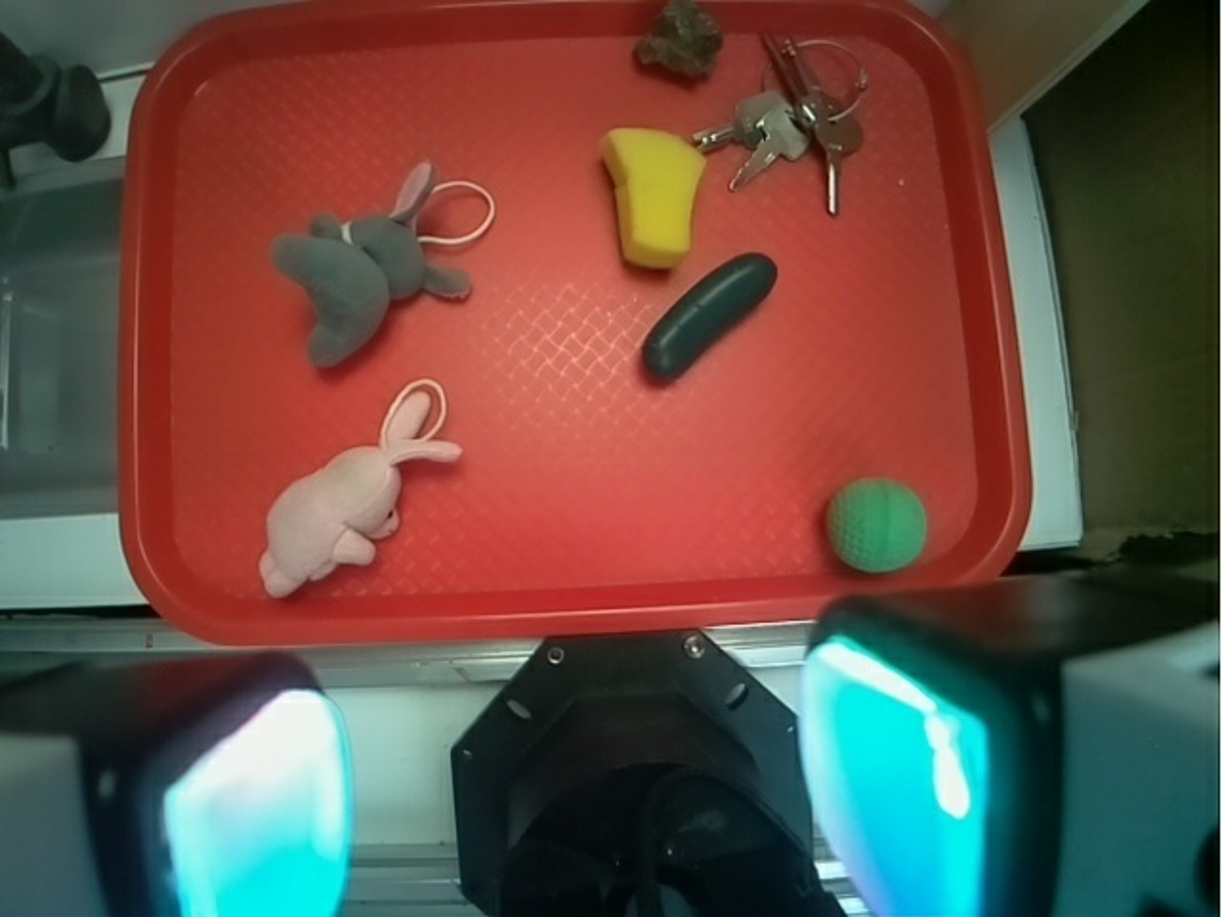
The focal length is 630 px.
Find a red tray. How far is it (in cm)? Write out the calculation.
Position in the image: (575, 554)
Edge pixels: (122, 329), (1009, 298)
Size in the image = sqrt((1009 - 122)^2 + (329 - 298)^2) = 888 px
Real size: about 39.7 cm
Depth = focal length * real size / size in the image = 630 * 39.7 / 888 = 28.2 cm
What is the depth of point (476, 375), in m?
0.280
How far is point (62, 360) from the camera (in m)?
0.286
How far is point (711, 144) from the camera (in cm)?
28.5
